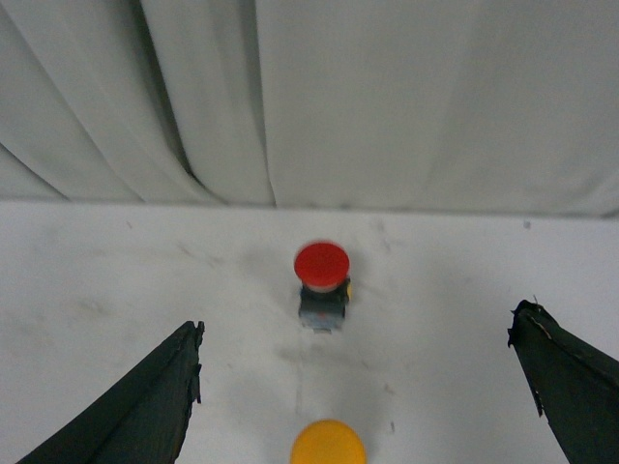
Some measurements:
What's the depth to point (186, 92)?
roughly 27 cm
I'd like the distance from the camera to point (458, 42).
roughly 23 cm
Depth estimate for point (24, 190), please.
roughly 40 cm
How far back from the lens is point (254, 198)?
roughly 38 cm
